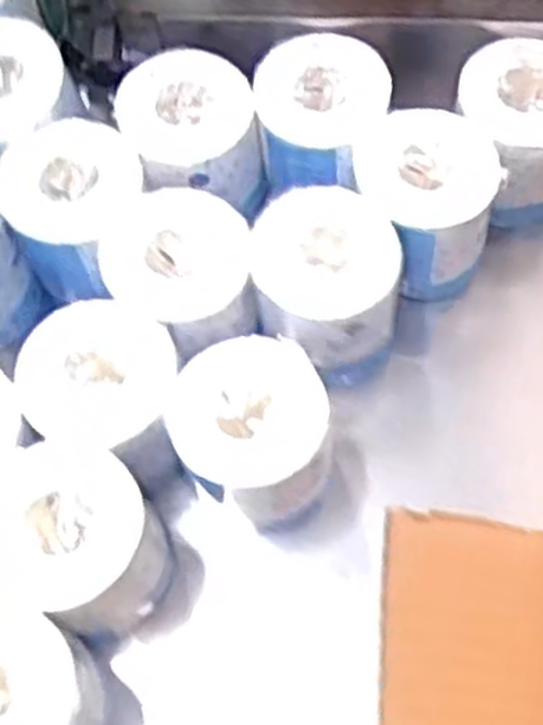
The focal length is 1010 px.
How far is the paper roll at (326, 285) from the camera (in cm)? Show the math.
Edges: (331, 185), (331, 384)
Physical span ≈ 14.0 cm
Span in the image = 384 - 185 = 199 px
Depth = focal length · physical span / span in the image = 1010 · 14.0 / 199 = 71.1 cm
